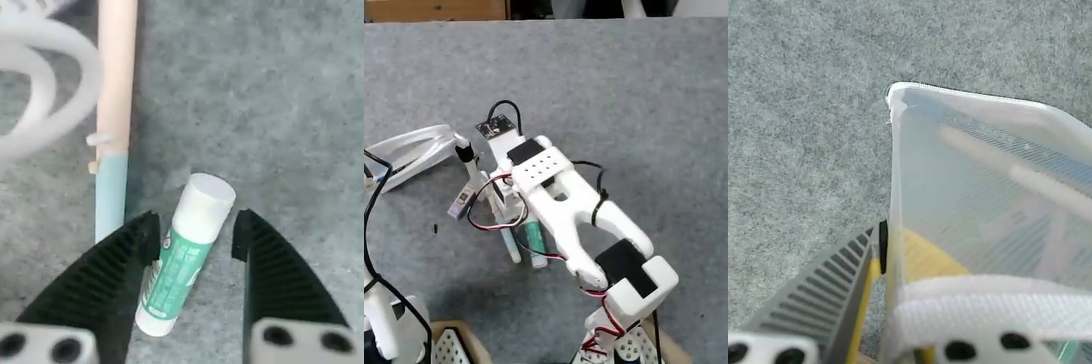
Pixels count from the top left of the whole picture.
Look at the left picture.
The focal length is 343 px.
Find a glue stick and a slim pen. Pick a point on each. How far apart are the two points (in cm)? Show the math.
Glue stick: pixel (184, 258), depth: about 14.2 cm
Slim pen: pixel (114, 114), depth: about 12.2 cm
Gap in the image plane: about 6.1 cm
Depth gap = 14.2 - 12.2 = 2.0 cm
Distance = sqrt(gap in the image plane^2 + depth gap^2) = sqrt(6.1^2 + 2.0^2) = 6.4 cm
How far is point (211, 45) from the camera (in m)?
0.120
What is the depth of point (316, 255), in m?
0.157
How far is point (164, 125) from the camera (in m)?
0.133
